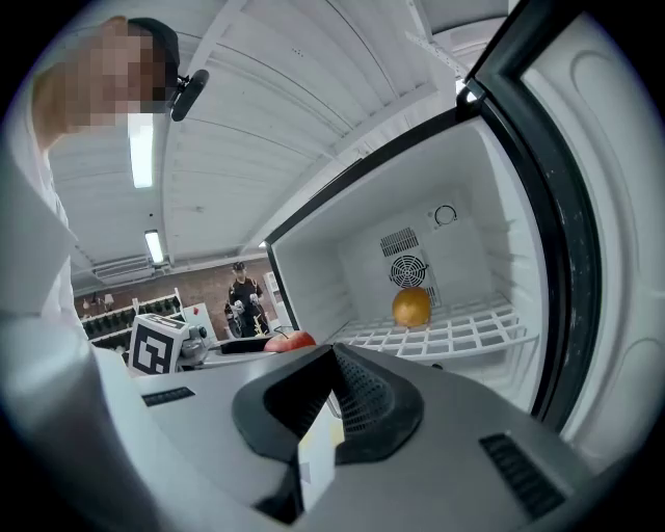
> Camera distance of pixel (232, 220)? Tell me briefly.
Looks like 2.88 meters.
> Which is closest to the camera between pixel (370, 207) and pixel (368, 409)? Tell me briefly.
Going with pixel (368, 409).
> Work out how far pixel (244, 205) is from the camera's viewpoint. Tell me briefly.
Roughly 2.62 meters from the viewpoint.
> Which of these two is further from the camera: pixel (193, 246), pixel (270, 276)? Tell me briefly.
Pixel (270, 276) lies farther out.
> How far off is pixel (244, 205) from pixel (270, 276)? Tell me briefly.
Around 2.67 meters.
> What's the camera's distance to pixel (384, 140)? Tell me briefly.
Depth: 2.14 meters.
